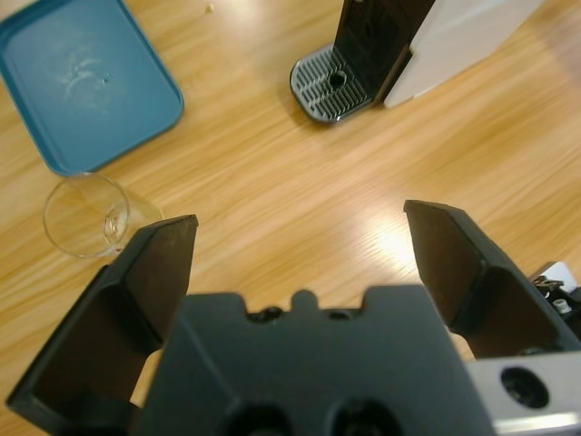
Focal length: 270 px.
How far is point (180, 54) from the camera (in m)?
0.325
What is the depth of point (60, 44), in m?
0.316
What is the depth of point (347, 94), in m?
0.309
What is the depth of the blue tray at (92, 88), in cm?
31.7
